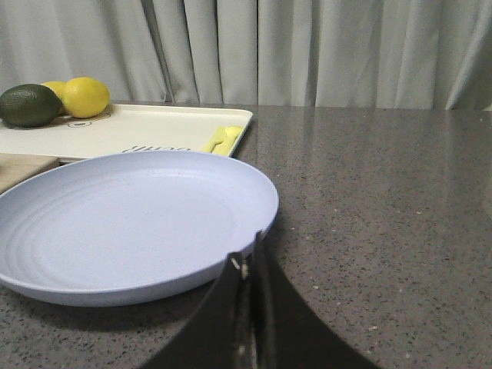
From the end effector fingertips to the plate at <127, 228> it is 0.222m.
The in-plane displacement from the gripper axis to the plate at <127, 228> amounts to 0.101m to the left and 0.081m down.
